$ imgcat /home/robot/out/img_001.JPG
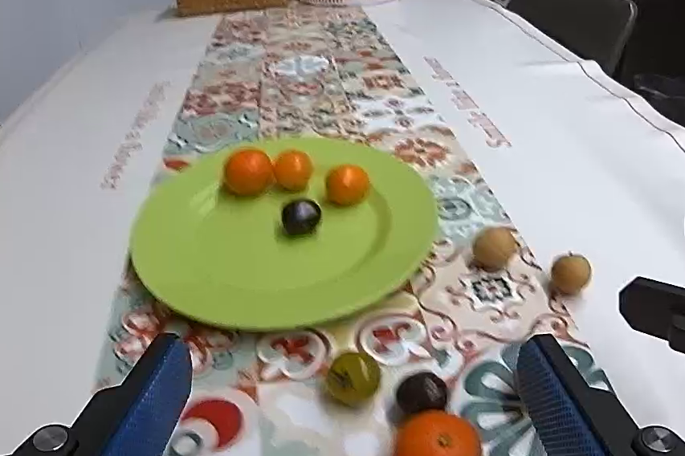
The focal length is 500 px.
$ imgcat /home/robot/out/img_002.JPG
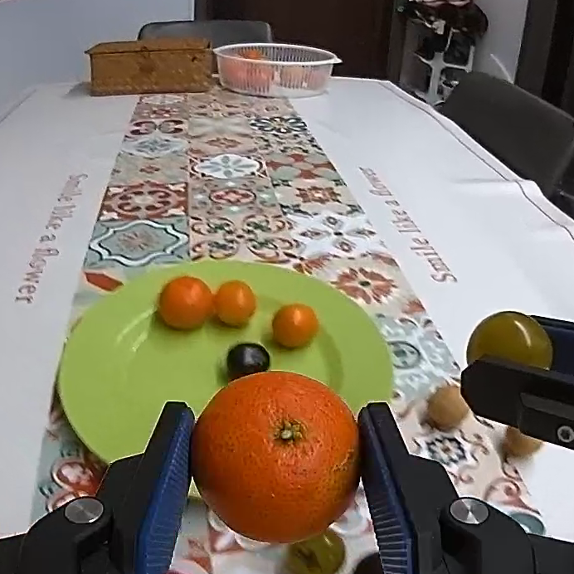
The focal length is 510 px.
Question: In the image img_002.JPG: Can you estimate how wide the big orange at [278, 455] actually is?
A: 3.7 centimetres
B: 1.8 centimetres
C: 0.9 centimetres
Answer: A

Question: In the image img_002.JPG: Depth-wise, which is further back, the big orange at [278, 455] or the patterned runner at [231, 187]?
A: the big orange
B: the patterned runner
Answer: B

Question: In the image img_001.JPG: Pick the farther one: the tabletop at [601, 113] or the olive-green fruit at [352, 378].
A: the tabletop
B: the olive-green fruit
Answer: A

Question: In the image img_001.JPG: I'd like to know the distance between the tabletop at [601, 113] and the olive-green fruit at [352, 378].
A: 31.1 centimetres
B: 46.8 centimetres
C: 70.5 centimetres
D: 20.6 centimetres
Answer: B

